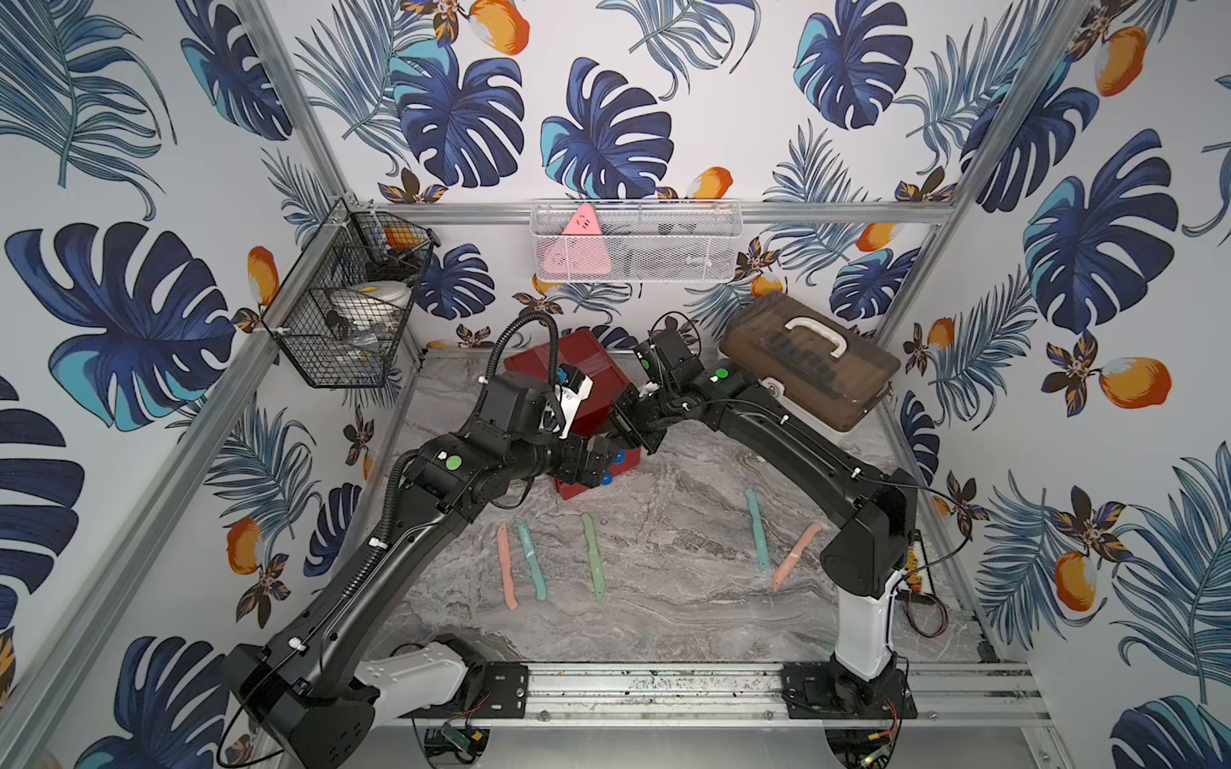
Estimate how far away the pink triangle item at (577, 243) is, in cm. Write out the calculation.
Edges: (577, 211), (577, 275)
True size ≈ 11.7 cm
Size in pixels = 275 − 211 = 64 px
Focal length ≈ 480 px
Depth = focal length × true size ÷ size in pixels = 480 × 11.7 ÷ 64 = 87.8 cm
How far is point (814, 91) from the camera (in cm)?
80.0
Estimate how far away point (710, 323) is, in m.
1.216
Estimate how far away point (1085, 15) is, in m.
0.702
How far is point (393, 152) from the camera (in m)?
0.877
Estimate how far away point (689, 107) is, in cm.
81.7
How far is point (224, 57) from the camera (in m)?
0.679
